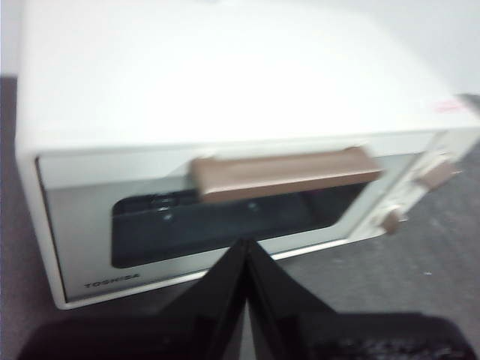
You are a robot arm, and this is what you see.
**how to center the jaws on the handle seen at (285, 172)? left or right, up or down, how much
Report lengths in m.**
right by 0.023 m / up by 0.002 m

**How far is the handle seen at (285, 172) in front of your fingers, counting only the gripper's forward direction? Report lengths in m.**
0.091 m

